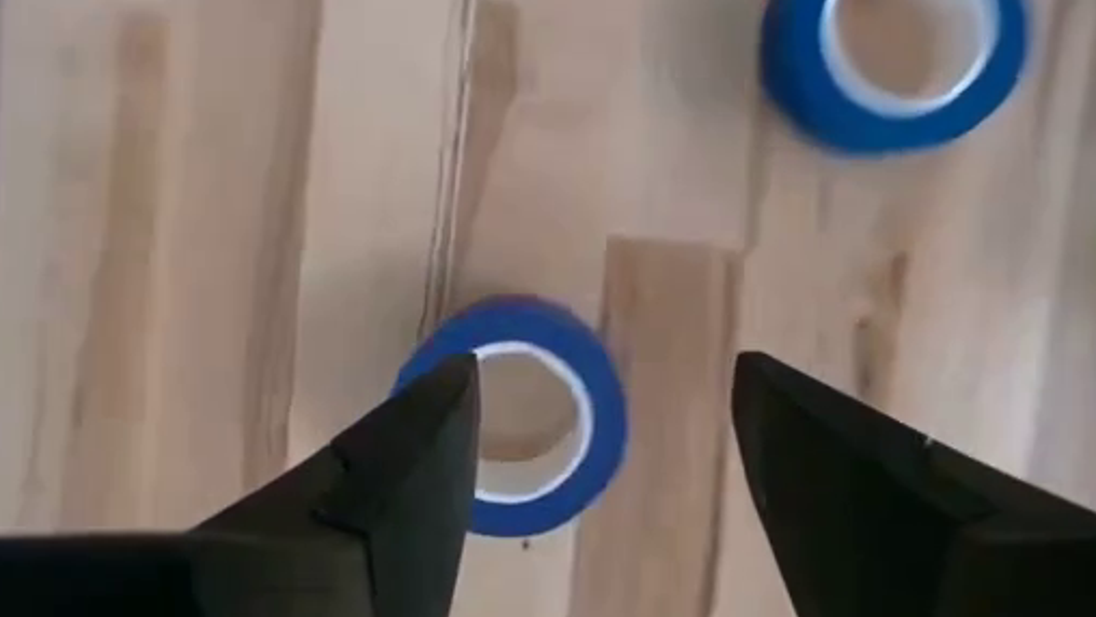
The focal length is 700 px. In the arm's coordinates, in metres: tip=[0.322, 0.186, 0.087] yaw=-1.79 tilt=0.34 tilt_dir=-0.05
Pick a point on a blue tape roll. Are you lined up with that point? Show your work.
Blue tape roll: pixel (521, 413)
Where the gripper would land: (608, 309)
Error right in the image ≈ -0.026 m
Error up in the image ≈ -0.030 m
Image right, in the arm's axes = (cos(yaw), sin(yaw)) = (cos(-1.79), sin(-1.79)) = (-0.217, -0.976)
Image up, in the arm's axes = (-sin(yaw), cos(yaw)) = (0.976, -0.217)
Move = error right × image right + error up × image up = -0.026 × (-0.217, -0.976) + (-0.030) × (0.976, -0.217) = (-0.024, 0.032) m
New position = tip + move = (0.322, 0.186) + (-0.024, 0.032) = (0.298, 0.218) m
Distance to move = √((-0.024)² + 0.032²) = 0.040 m
Lined up (within 0.02 m)? 0.040 ≥ 0.02, so no
